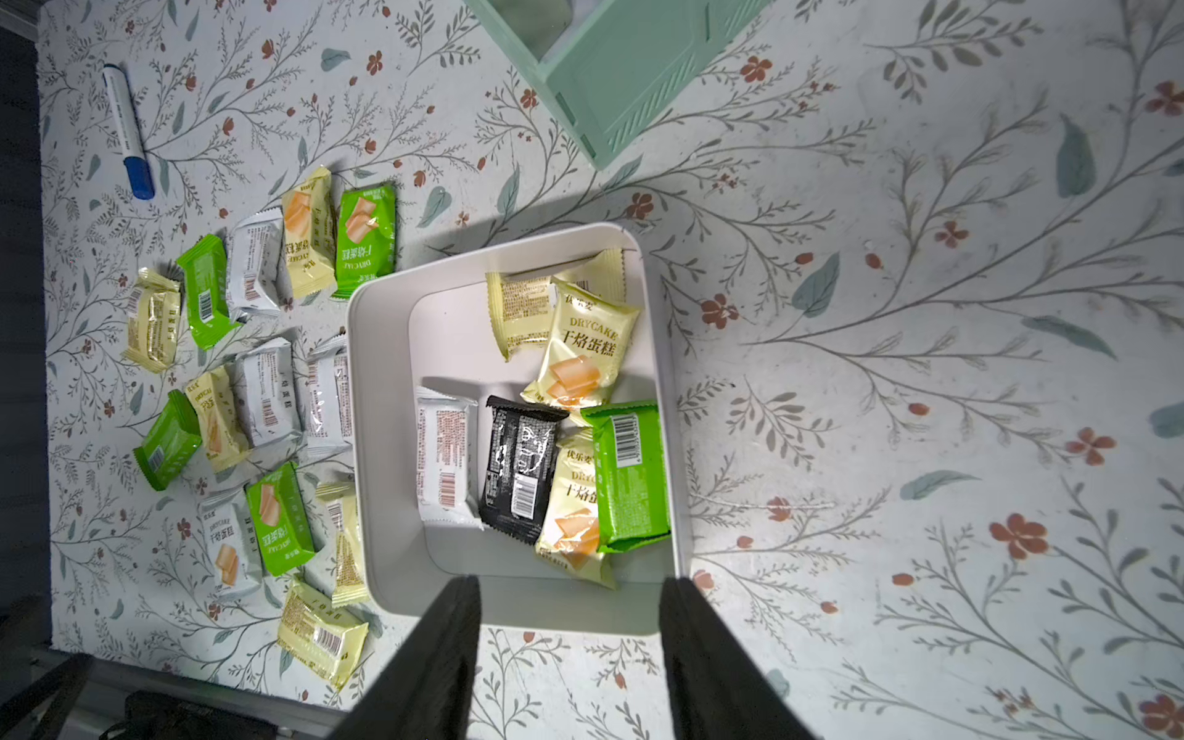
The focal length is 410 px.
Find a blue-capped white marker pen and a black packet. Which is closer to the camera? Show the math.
Blue-capped white marker pen: pixel (125, 127), depth: about 43.1 cm
Black packet: pixel (522, 473), depth: about 25.4 cm
Depths: 25.4 < 43.1
Answer: black packet
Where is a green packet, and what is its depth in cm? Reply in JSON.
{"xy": [631, 473], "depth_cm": 21.7}
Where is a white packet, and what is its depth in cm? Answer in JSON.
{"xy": [444, 462], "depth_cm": 27.6}
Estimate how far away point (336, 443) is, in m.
0.319
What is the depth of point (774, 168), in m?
0.228
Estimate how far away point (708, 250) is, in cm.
23.9
